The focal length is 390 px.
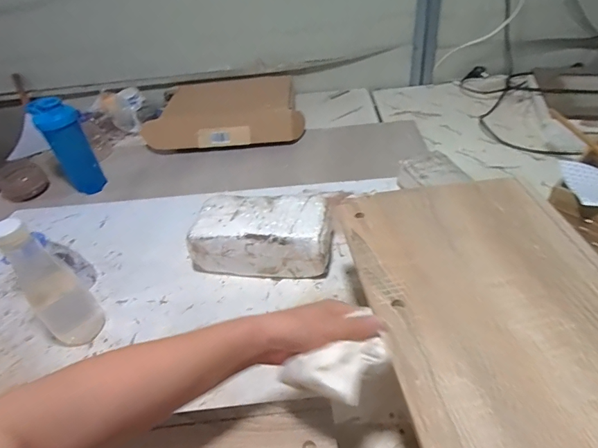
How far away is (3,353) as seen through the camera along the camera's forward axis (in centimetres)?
66.0

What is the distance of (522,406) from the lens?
1.061 ft

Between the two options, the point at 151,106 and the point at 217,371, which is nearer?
the point at 217,371

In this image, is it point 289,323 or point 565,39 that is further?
point 565,39

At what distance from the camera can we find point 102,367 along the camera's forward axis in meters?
0.317

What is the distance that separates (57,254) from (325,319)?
22.96 inches

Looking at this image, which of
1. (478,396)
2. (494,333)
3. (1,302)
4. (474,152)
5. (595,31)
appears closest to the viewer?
(478,396)

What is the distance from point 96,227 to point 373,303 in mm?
727

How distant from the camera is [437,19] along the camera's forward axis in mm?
1184

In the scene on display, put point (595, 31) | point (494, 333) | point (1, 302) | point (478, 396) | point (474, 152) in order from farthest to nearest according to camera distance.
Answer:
point (595, 31) → point (474, 152) → point (1, 302) → point (494, 333) → point (478, 396)

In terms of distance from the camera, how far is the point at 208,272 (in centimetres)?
72.2

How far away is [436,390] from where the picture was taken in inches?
13.37

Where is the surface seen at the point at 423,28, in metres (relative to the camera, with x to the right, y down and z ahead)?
(0.385, -0.603, 1.205)

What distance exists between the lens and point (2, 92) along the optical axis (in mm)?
1499

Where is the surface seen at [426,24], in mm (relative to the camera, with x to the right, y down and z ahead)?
(391, -612, 1196)

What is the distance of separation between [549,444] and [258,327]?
0.842 feet

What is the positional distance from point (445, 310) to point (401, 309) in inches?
1.74

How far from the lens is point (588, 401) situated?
0.318 metres

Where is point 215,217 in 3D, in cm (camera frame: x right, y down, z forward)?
(-14.6, -1.0, 68.4)

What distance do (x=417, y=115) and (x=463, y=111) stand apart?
5.27 inches

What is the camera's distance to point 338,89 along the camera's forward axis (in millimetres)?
1343

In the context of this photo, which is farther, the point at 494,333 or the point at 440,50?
the point at 440,50

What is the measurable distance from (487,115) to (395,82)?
346mm
